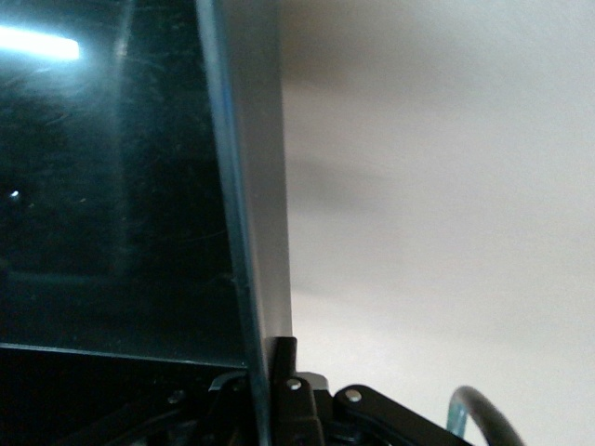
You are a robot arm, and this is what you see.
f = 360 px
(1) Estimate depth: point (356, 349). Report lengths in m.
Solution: approx. 0.343 m
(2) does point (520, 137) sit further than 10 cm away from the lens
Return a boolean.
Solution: true
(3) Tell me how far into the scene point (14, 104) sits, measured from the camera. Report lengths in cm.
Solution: approx. 17.6 cm
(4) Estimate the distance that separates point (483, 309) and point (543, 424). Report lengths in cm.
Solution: approx. 15.8 cm
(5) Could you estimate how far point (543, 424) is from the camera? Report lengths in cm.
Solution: approx. 34.0 cm
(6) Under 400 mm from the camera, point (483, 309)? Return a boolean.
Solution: true
